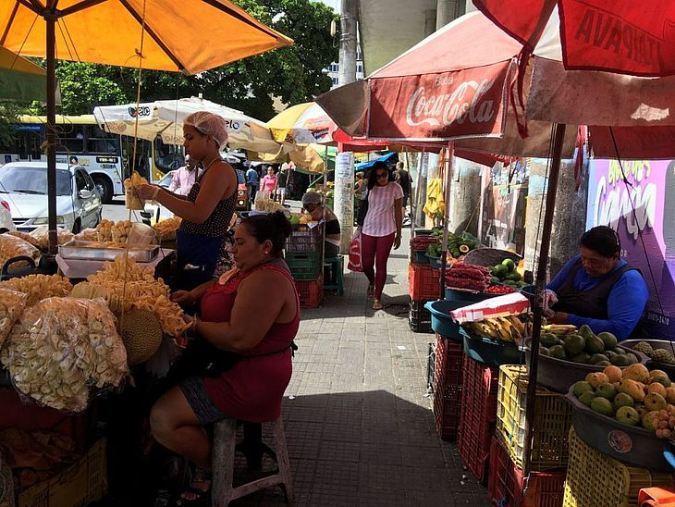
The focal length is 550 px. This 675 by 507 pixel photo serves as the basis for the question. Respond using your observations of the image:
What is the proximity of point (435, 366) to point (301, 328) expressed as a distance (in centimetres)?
297

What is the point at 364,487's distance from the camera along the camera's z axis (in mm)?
3689

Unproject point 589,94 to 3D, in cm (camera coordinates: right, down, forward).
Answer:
(114, -72, 249)

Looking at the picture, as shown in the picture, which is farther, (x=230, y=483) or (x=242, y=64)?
(x=242, y=64)

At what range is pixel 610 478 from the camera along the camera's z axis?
7.53 feet

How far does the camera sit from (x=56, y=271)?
3.52 metres

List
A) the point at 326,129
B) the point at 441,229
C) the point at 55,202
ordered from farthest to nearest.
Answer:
the point at 441,229
the point at 326,129
the point at 55,202

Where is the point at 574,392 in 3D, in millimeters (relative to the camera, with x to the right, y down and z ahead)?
(1145, 672, 2658)

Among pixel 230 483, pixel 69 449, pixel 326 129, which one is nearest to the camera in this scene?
pixel 69 449

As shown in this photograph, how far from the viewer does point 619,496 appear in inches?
87.4

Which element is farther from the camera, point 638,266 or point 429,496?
point 638,266

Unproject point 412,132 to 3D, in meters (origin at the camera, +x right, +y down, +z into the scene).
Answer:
(0.48, -0.77, 3.52)

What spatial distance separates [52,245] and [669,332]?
15.1ft

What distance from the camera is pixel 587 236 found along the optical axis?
3.88 meters

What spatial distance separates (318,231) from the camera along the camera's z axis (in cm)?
883

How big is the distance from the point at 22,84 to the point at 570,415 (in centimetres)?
560

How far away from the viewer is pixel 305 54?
1242 inches

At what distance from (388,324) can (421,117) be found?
4664 millimetres

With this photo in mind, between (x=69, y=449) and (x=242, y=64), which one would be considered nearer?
(x=69, y=449)

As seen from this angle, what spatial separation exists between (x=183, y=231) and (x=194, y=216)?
1.31 feet

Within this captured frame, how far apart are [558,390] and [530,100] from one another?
158 centimetres

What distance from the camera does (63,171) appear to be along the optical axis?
42.9ft

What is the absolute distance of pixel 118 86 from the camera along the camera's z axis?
2609 centimetres
